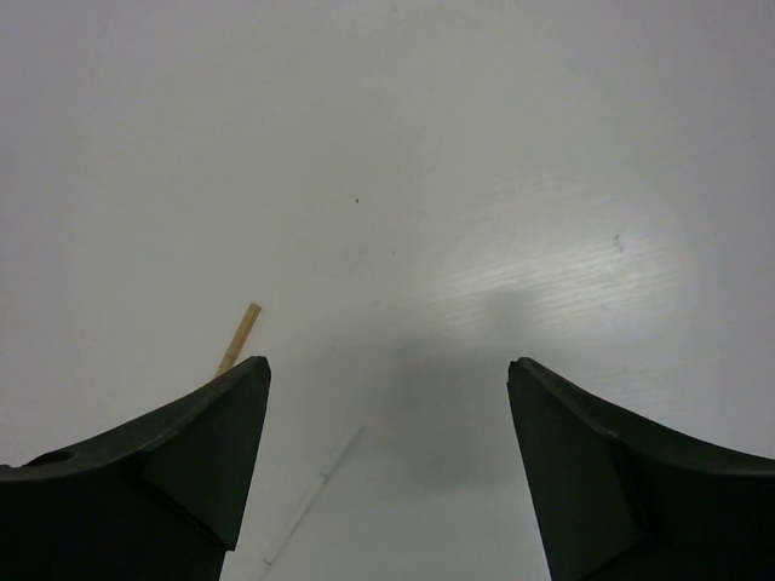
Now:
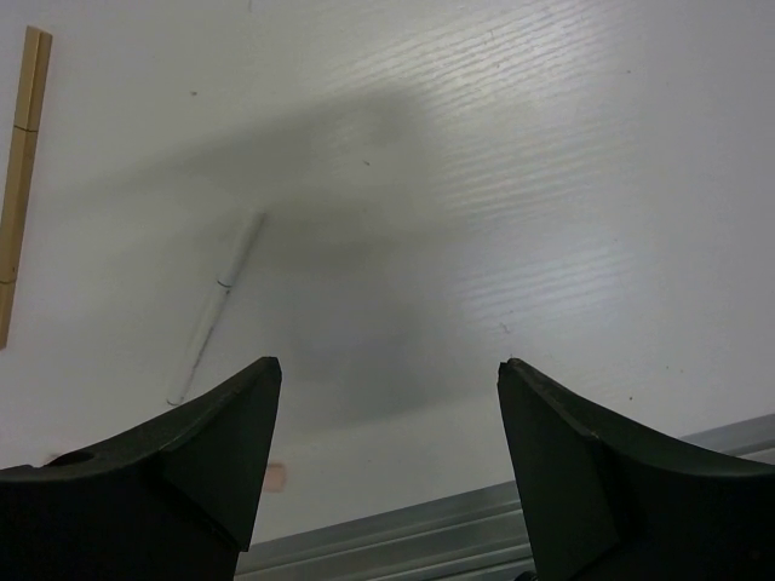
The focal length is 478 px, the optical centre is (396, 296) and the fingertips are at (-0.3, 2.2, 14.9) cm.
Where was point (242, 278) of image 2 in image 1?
[338, 472]
